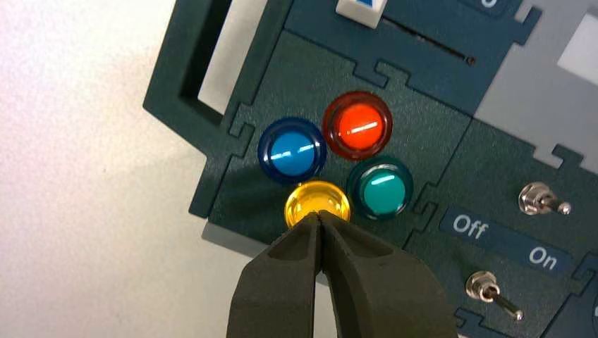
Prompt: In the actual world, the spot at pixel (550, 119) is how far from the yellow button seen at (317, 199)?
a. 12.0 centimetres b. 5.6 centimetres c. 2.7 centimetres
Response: a.

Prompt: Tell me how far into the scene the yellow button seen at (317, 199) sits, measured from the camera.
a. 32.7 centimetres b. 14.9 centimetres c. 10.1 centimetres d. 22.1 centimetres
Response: b.

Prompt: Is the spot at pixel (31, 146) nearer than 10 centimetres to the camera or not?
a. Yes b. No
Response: b.

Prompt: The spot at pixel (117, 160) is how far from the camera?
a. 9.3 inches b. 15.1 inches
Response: a.

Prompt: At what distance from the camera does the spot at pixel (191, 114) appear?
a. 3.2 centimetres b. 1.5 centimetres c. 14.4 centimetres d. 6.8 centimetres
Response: c.

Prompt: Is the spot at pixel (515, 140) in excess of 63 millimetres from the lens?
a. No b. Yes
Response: b.

